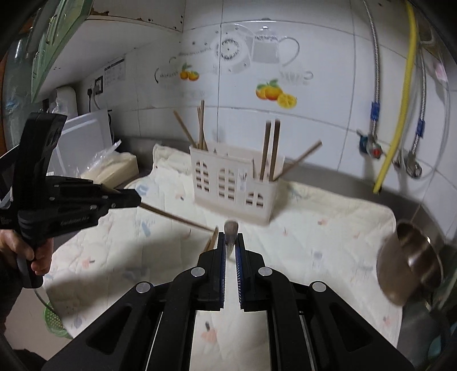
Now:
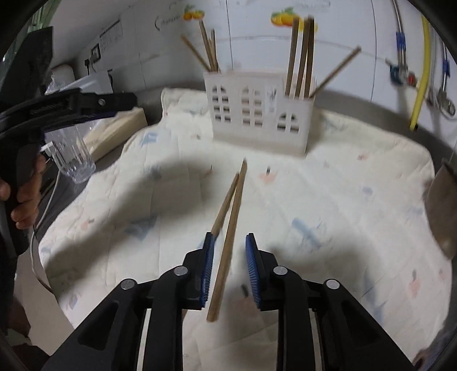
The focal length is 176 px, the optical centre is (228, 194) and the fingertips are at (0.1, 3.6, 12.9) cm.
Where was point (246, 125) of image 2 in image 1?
[221, 197]
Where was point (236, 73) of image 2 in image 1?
[216, 154]
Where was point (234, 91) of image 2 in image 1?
[213, 169]
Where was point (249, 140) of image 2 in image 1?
[223, 209]
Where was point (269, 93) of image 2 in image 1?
[241, 175]
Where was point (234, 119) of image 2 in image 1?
[212, 190]
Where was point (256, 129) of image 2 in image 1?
[228, 201]
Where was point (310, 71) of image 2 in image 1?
[274, 161]
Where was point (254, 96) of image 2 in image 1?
[229, 176]
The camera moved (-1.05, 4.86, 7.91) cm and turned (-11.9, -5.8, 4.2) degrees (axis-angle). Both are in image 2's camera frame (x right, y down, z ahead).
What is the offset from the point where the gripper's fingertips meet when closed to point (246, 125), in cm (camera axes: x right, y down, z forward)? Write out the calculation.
Same point in image 1: (221, 197)
Lens distortion: too large to triangulate
Estimated depth ≈ 29.2 cm
Right of the camera ≈ 3.3 cm
Down from the camera ≈ -12.0 cm
Offset = (right, down, depth) − fingertips = (3.3, -12.0, 29.2) − (0.1, 3.6, 12.9) = (3.2, -15.6, 16.3) cm
Would the fingertips close on that exact spot? no
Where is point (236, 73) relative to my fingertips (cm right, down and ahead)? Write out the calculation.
Same point in image 1: (216, 154)
Lens distortion: too large to triangulate
Estimated depth ≈ 22.9 cm
Right of the camera ≈ 1.4 cm
Down from the camera ≈ -19.0 cm
Offset = (right, down, depth) − fingertips = (1.4, -19.0, 22.9) − (0.1, 3.6, 12.9) = (1.3, -22.6, 10.0) cm
Would the fingertips close on that exact spot? no
